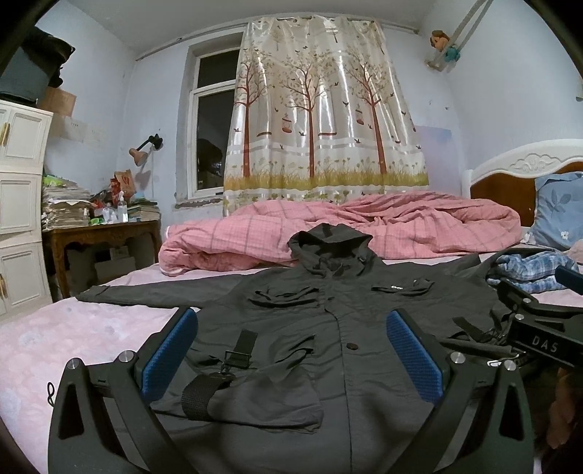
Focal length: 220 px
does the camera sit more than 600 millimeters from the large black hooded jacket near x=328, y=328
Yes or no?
No
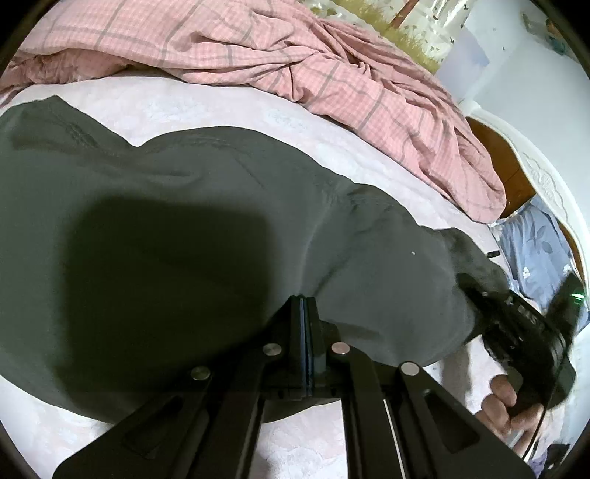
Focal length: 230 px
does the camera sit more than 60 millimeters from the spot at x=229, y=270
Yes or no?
Yes
